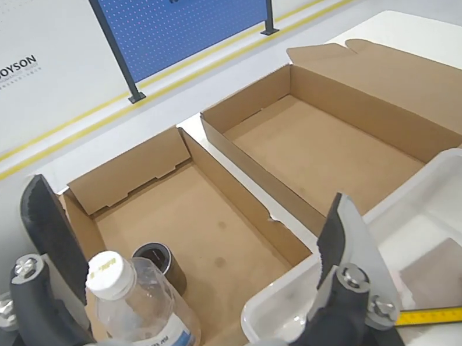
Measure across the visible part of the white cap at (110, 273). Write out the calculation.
True span: about 3.0 cm
Edge pixels: (95, 294), (122, 257)
Span in the image = sqrt((122 - 95)^2 + (294 - 257)^2) = 46 px
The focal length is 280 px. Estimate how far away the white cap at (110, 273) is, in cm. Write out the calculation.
Distance = focal length * true span / span in the image = 280 * 3.0 / 46 = 18.3 cm
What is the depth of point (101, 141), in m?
2.163
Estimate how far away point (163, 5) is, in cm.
218.0
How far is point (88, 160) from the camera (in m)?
2.046
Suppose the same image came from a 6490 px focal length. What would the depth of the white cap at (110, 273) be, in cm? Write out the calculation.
Distance = focal length * true span / span in the image = 6490 * 3.0 / 46 = 423.3 cm
